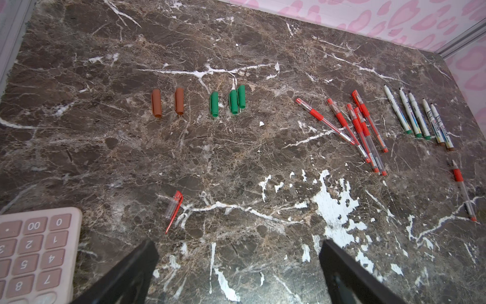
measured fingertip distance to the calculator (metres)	0.23
